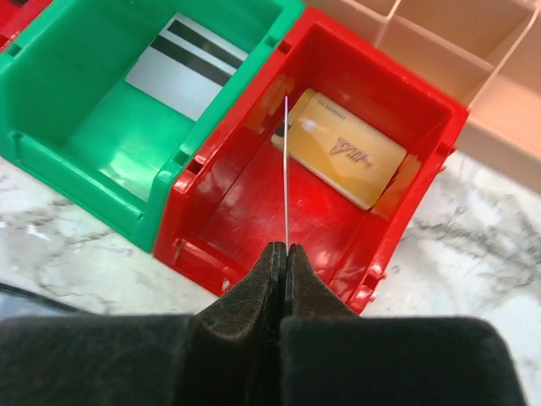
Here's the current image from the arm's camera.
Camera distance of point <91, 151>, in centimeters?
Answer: around 28.1 cm
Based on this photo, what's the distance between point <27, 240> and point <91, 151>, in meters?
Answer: around 0.076 m
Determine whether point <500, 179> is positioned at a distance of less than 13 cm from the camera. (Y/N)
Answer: N
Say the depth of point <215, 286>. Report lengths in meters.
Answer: around 0.232 m
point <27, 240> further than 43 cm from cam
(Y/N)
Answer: N
